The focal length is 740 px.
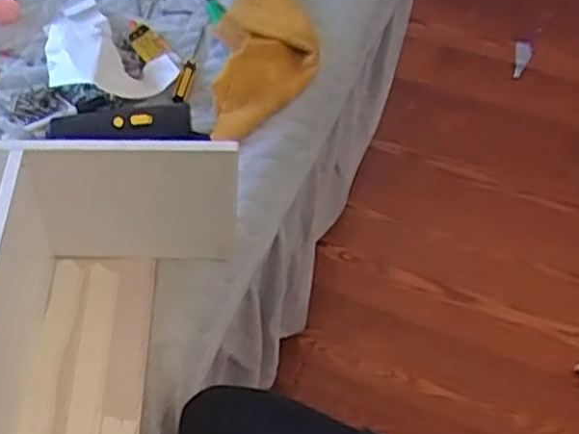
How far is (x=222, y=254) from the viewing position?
29.07 inches

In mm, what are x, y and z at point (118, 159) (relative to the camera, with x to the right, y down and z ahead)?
(-148, -50, 637)

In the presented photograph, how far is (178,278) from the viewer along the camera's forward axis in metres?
0.71

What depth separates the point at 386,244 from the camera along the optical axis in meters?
1.31

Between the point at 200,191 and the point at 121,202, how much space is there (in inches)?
2.92

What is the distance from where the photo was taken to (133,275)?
2.344ft

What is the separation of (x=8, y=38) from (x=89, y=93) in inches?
6.48

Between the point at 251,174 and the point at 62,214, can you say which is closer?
the point at 62,214

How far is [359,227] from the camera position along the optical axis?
1.32 m

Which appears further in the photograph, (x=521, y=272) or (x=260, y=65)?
(x=521, y=272)

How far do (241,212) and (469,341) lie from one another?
588mm

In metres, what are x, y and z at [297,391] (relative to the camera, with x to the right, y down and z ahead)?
(0.012, 0.267, 1.130)

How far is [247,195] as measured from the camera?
787 mm

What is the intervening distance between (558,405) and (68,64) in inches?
33.51

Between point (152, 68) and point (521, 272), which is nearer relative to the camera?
point (152, 68)

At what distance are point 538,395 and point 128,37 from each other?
0.79 meters

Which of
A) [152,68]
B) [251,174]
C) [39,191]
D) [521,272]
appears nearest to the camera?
[39,191]

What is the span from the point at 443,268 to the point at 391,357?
21.0 cm

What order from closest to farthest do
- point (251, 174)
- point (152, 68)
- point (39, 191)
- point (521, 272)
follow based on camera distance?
1. point (39, 191)
2. point (251, 174)
3. point (152, 68)
4. point (521, 272)

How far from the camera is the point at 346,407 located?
1122mm

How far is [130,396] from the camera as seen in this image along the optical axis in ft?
2.06

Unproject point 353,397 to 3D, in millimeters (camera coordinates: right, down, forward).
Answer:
(96, 275, 1131)

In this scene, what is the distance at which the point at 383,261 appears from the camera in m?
1.29
